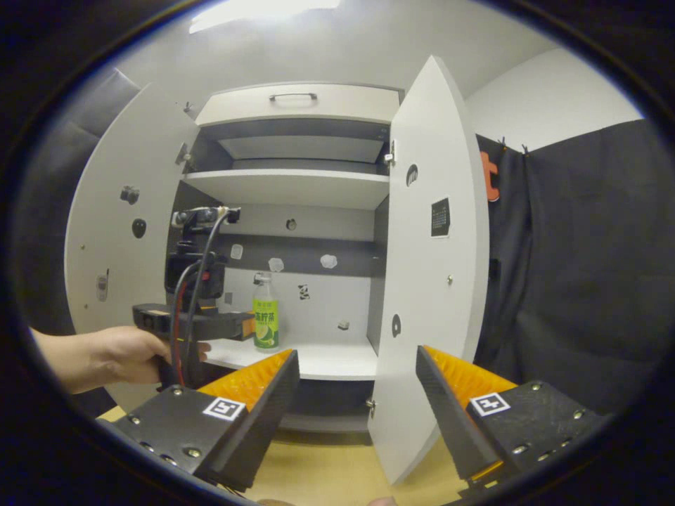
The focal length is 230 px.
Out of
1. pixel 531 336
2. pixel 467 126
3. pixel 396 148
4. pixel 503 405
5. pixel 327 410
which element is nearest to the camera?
pixel 503 405

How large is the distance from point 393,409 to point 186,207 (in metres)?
0.664

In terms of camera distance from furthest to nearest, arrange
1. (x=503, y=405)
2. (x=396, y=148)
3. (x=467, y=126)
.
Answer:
(x=396, y=148) > (x=467, y=126) > (x=503, y=405)

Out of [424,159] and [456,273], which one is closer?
[456,273]

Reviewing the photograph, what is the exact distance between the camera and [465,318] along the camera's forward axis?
0.515 ft

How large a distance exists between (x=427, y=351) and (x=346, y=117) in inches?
21.31

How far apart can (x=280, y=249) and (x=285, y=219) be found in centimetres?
11.3

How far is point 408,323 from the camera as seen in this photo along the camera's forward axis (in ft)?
0.935

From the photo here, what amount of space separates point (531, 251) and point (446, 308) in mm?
1091

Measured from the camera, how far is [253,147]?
60.9cm

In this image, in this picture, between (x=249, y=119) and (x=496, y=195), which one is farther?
(x=496, y=195)

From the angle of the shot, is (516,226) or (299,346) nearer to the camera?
(299,346)

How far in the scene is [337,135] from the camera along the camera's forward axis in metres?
0.533

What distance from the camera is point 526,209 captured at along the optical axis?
2.782 ft

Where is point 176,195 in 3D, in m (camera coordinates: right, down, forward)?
(-0.382, -0.156, 0.420)

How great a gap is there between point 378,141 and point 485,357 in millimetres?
1213

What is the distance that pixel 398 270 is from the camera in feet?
1.165

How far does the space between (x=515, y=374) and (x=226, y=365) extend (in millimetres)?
1338

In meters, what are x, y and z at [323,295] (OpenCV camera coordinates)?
(-0.046, 0.157, 0.724)

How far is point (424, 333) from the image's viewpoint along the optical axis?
0.757 feet

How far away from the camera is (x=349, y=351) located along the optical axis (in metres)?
0.601

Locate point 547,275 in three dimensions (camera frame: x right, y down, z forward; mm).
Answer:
(992, 116, 726)

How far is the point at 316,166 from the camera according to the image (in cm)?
72.7
